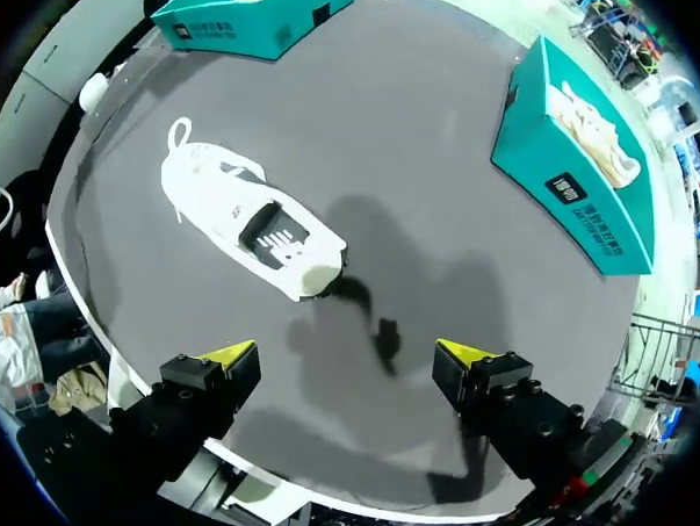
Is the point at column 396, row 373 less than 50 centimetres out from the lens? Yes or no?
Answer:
yes
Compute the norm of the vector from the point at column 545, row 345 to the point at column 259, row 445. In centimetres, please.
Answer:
48.5
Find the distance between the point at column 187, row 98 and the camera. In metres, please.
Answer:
0.307
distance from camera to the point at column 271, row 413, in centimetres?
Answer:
28.9
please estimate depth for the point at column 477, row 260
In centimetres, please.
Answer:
29.9
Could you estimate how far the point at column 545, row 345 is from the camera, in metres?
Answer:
0.296
